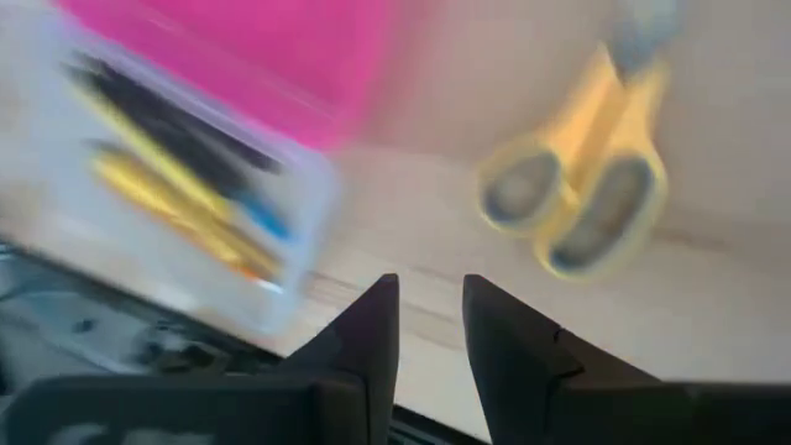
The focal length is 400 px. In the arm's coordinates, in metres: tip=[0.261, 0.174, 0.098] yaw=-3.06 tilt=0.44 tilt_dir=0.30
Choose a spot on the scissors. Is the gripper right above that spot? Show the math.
Scissors: pixel (572, 181)
Spot straight below the gripper: (506, 172)
Gap right in the picture ≈ 0.030 m
Gap up in the picture ≈ 0.004 m
Picture right, in the arm's axes = (cos(yaw), sin(yaw)) = (cos(-3.06), sin(-3.06)) = (-0.997, -0.082)
Picture up, in the arm's axes = (-sin(yaw), cos(yaw)) = (0.082, -0.997)
Move = gap right × picture right + gap up × picture up = 0.030 × (-0.997, -0.082) + 0.004 × (0.082, -0.997) = (-0.030, -0.006) m
Goal = tip + move = (0.261, 0.174) + (-0.030, -0.006) = (0.231, 0.168) m
Distance to move = √((-0.030)² + (-0.006)²) = 0.031 m
Lined up (within 0.02 m)? 0.031 ≥ 0.02, so no
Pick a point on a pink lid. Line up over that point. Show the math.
Pink lid: pixel (281, 56)
Spot straight below the gripper: (506, 172)
Gap right in the picture ≈ -0.131 m
Gap up in the picture ≈ 0.051 m
Picture right, in the arm's axes = (cos(yaw), sin(yaw)) = (cos(-3.06), sin(-3.06)) = (-0.997, -0.082)
Picture up, in the arm's axes = (-sin(yaw), cos(yaw)) = (0.082, -0.997)
Move = gap right × picture right + gap up × picture up = -0.131 × (-0.997, -0.082) + 0.051 × (0.082, -0.997) = (0.135, -0.040) m
Goal = tip + move = (0.261, 0.174) + (0.135, -0.040) = (0.396, 0.134) m
Distance to move = √(0.135² + (-0.040)²) = 0.141 m
Lined up before the move (within 0.02 m)? 0.141 ≥ 0.02, so no
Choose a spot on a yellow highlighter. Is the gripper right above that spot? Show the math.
Yellow highlighter: pixel (119, 168)
Spot straight below the gripper: (506, 172)
Gap right in the picture ≈ -0.289 m
Gap up in the picture ≈ -0.034 m
Picture right, in the arm's axes = (cos(yaw), sin(yaw)) = (cos(-3.06), sin(-3.06)) = (-0.997, -0.082)
Picture up, in the arm's axes = (-sin(yaw), cos(yaw)) = (0.082, -0.997)
Move = gap right × picture right + gap up × picture up = -0.289 × (-0.997, -0.082) + (-0.034) × (0.082, -0.997) = (0.285, 0.058) m
Goal = tip + move = (0.261, 0.174) + (0.285, 0.058) = (0.546, 0.232) m
Distance to move = √(0.285² + 0.058²) = 0.291 m
Lined up (within 0.02 m)? 0.291 ≥ 0.02, so no
